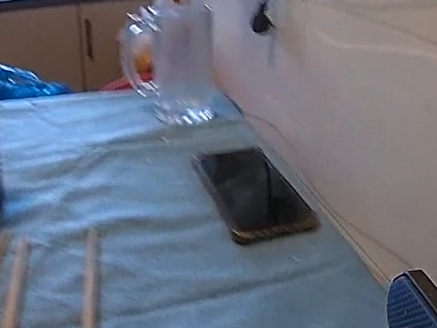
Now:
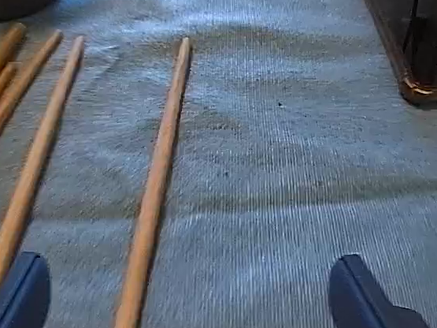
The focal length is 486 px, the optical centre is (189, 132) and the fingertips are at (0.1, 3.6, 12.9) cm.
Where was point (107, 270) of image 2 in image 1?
out of view
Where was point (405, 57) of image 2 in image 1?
[235, 218]
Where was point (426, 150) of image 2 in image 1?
[252, 266]
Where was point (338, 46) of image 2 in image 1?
[191, 221]
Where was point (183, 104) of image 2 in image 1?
[98, 265]
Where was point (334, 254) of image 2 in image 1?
[200, 324]
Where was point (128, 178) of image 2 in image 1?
[72, 306]
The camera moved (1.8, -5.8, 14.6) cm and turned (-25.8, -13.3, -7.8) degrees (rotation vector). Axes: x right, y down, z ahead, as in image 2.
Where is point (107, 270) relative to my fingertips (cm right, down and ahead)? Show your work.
Same point in image 1: out of view, so can't triangulate
Depth ≈ 18.0 cm
Right of the camera ≈ -3.2 cm
Down from the camera ≈ 5.3 cm
Offset = (right, down, depth) - fingertips = (-3.2, 5.3, 18.0) - (0.1, 3.6, 12.9) = (-3.3, 1.7, 5.1) cm
Between the fingers? no
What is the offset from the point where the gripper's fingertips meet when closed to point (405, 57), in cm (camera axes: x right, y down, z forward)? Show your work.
Same point in image 1: (235, 218)
Lens distortion: too large to triangulate
Depth ≈ 24.8 cm
Right of the camera ≈ 12.0 cm
Down from the camera ≈ -4.2 cm
Offset = (right, down, depth) - fingertips = (12.0, -4.2, 24.8) - (0.1, 3.6, 12.9) = (11.9, -7.8, 11.9) cm
Between the fingers? no
